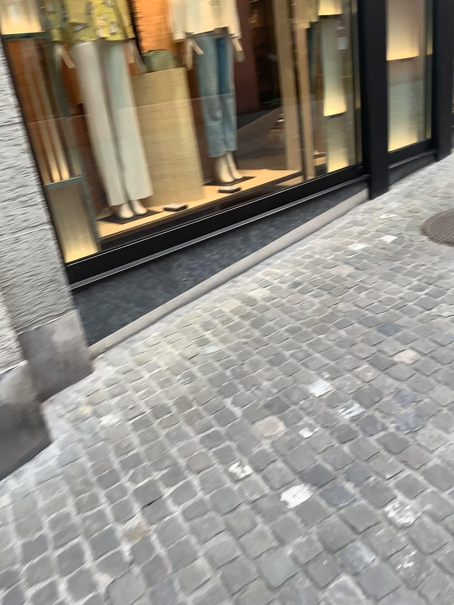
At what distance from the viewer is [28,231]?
7.34 ft

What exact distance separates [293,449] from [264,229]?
183 centimetres

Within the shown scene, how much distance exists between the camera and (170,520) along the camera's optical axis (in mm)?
1702

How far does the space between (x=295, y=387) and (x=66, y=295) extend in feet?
3.84

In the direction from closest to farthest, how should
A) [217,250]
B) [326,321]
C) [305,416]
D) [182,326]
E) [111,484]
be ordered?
[111,484] < [305,416] < [326,321] < [182,326] < [217,250]

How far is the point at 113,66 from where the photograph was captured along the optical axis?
9.96 ft

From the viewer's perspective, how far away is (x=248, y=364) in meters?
2.43

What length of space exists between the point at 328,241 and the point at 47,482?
2.39 metres

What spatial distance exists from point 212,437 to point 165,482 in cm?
27

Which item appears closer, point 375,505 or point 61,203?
point 375,505

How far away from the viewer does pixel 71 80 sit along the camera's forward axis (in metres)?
2.74

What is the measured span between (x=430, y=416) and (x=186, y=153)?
2.36m

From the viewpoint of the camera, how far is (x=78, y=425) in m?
2.23

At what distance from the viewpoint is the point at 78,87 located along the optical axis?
2.94 metres

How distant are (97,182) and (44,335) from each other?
3.84 ft

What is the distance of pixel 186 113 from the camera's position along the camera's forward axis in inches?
133

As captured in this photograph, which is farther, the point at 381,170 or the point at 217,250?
the point at 381,170

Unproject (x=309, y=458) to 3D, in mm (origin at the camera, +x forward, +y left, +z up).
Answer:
(1826, -305, -592)

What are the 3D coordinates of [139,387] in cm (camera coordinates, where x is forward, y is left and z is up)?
(241, 42, -44)

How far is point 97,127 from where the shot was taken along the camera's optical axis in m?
3.06

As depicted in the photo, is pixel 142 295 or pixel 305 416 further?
pixel 142 295

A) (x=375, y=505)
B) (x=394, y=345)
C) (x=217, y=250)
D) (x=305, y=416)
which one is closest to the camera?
(x=375, y=505)

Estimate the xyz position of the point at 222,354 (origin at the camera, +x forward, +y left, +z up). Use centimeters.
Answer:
(254, 2, -30)
